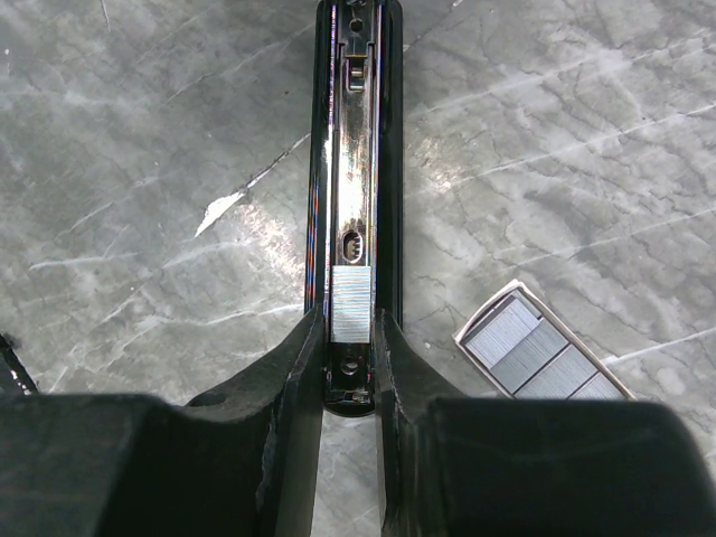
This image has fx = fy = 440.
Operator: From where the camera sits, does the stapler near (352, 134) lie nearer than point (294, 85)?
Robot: yes
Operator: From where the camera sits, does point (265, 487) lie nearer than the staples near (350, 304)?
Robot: yes
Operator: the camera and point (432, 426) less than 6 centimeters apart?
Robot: yes
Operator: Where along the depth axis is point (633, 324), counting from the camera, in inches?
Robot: Approximately 6.0 inches.
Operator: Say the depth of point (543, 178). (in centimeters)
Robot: It's roughly 15.8 centimeters from the lens.
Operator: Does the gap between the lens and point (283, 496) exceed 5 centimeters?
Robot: yes
